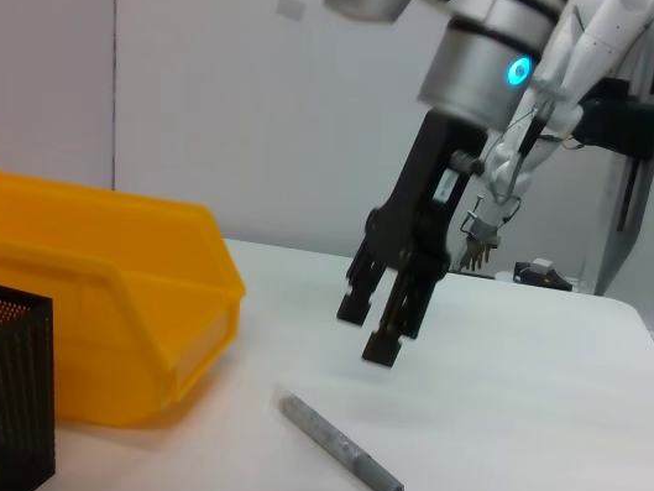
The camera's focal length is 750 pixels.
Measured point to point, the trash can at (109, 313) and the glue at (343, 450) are 166 mm apart.
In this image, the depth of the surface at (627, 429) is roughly 552 mm.
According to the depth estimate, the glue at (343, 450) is 468 mm from the camera.
